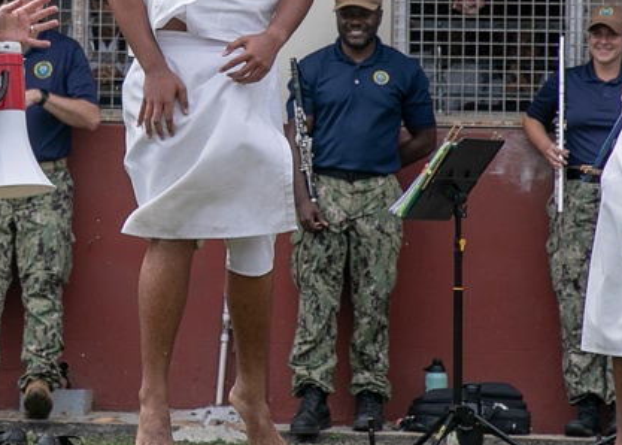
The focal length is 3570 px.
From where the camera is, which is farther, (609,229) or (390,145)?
(390,145)

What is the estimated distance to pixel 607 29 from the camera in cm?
1964

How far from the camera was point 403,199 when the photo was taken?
14.5m

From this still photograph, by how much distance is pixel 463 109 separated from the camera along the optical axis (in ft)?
67.2

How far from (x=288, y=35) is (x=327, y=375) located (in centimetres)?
609

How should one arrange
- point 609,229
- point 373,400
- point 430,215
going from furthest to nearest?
point 373,400, point 430,215, point 609,229

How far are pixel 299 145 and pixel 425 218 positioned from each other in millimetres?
3240

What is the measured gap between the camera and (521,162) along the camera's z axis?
65.0 ft

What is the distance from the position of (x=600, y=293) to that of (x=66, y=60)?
689cm

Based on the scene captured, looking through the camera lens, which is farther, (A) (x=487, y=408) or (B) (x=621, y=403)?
(A) (x=487, y=408)

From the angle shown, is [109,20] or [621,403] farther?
[109,20]

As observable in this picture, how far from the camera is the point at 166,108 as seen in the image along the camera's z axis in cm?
1242

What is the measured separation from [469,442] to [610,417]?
4670 mm

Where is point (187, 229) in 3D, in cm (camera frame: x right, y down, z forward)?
(-44, 2, 1261)

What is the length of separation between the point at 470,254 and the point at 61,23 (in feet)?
9.09

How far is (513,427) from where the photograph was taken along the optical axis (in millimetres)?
18152

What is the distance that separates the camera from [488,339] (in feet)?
64.7

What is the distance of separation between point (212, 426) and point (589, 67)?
10.1ft

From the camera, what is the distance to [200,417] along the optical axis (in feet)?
62.4

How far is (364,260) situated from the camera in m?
18.9

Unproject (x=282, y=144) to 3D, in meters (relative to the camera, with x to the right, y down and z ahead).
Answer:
(-0.10, -0.28, 12.88)

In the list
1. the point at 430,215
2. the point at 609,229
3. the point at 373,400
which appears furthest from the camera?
the point at 373,400

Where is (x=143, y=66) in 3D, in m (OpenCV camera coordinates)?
(-0.58, -0.54, 12.47)
